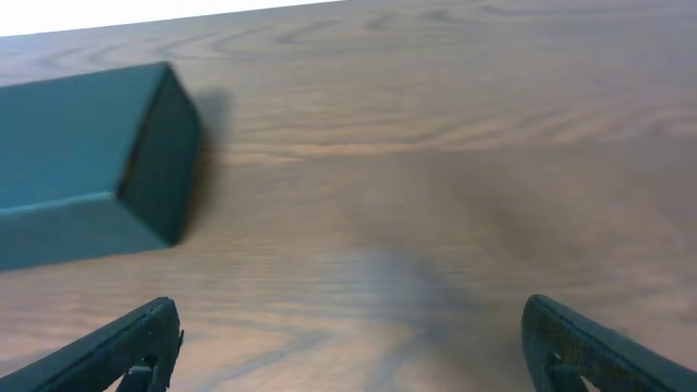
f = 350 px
| the box at column 100, row 130 distance from fingertips | 0.305 m |
